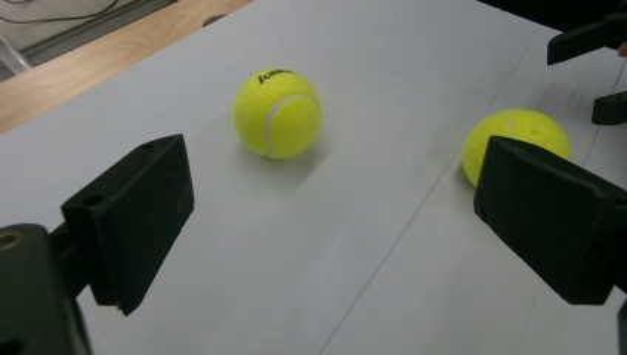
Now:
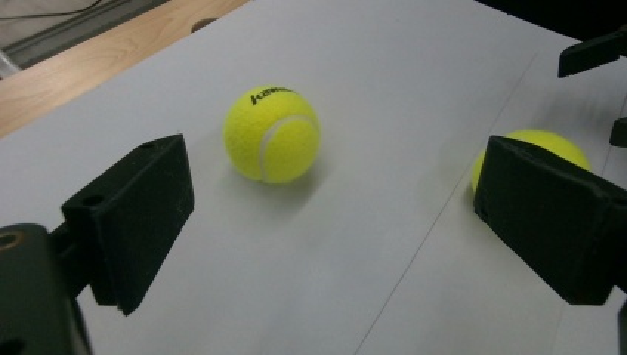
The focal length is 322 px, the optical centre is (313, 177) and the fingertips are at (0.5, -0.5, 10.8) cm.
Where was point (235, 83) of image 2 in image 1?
[244, 70]
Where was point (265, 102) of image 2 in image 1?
[271, 82]
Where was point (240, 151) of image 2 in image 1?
[248, 126]
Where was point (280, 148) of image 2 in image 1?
[284, 123]
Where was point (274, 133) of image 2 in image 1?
[279, 109]
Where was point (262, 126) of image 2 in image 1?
[268, 102]
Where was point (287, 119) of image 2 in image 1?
[291, 96]
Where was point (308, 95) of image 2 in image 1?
[310, 78]
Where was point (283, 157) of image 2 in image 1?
[286, 131]
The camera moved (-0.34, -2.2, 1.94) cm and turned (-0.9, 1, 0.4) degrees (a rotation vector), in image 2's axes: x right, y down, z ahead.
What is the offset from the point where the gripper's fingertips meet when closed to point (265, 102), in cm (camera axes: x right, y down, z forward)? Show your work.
In image 1: (271, 82)
Lens distortion: small
Without the rotation = (271, 82) rotated by (0.9, -1, -0.4) degrees = (264, 77)
Disparity in y = 77 - 102 = -25 px
Pixels from centre = 77 - 177 = -100 px
Depth = (focal length * move down - pixels from centre * move ahead) / disparity = (322 * (-2.2) - (-100) * 1.94) / (-25) = (-708.4 - (-194)) / (-25) = -514.4 / (-25) = 20.6 cm
Right of the camera = (x - centre x) * depth / focal length = (265 - 313) * 20.6 / 322 = -3.1 cm
Down from the camera = (y - centre y) * depth / focal length = (102 - 177) * 20.6 / 322 = -4.8 cm
Offset = (right, down, depth) - fingertips = (-3.1, -4.8, 20.6) - (0.5, -0.5, 10.8) = (-3.6, -4.3, 9.8) cm
Between the fingers? no
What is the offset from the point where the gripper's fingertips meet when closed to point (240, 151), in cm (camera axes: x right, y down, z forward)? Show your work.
In image 1: (248, 126)
Lens distortion: small
Without the rotation = (248, 126) rotated by (0.9, -1, -0.4) degrees = (242, 121)
Disparity in y = 121 - 151 = -30 px
Pixels from centre = 121 - 177 = -56 px
Depth = (focal length * move down - pixels from centre * move ahead) / disparity = (322 * (-2.2) - (-56) * 1.94) / (-30) = (-708.4 - (-108.64)) / (-30) = -599.76 / (-30) = 20.0 cm
Right of the camera = (x - centre x) * depth / focal length = (240 - 313) * 20.0 / 322 = -4.5 cm
Down from the camera = (y - centre y) * depth / focal length = (151 - 177) * 20.0 / 322 = -1.6 cm
Offset = (right, down, depth) - fingertips = (-4.5, -1.6, 20.0) - (0.5, -0.5, 10.8) = (-5.0, -1.1, 9.2) cm
Between the fingers? no
